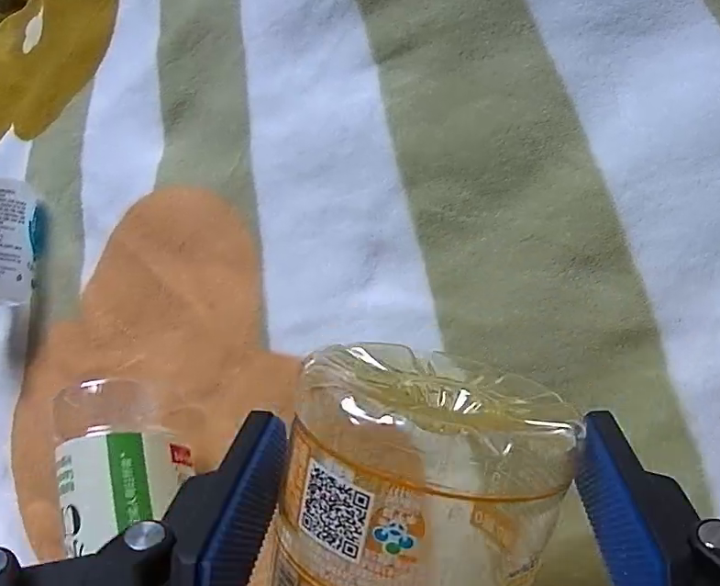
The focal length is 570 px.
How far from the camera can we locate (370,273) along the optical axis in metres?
0.214

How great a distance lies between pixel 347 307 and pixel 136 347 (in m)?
0.125

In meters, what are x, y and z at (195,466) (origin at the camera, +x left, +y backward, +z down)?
(0.073, -0.233, 0.075)

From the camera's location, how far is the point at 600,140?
0.184m

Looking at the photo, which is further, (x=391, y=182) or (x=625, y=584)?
(x=391, y=182)

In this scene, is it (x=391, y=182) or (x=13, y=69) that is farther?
(x=13, y=69)

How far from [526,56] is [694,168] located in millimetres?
80

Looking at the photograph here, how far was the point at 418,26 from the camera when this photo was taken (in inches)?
8.90

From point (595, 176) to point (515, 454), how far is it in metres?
0.129

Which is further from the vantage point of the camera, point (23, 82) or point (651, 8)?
point (23, 82)

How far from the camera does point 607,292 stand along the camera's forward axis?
17.3 cm

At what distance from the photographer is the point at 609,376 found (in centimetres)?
16.6

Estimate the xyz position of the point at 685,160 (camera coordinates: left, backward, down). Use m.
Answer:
(-0.111, -0.167, -0.046)

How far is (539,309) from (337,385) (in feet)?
0.344

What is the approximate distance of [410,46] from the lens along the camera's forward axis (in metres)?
0.227

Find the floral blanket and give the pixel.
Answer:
(701,111)

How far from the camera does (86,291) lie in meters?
0.302

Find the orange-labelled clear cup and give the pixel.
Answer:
[415,554]

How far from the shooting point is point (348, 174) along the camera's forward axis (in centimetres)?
22.9
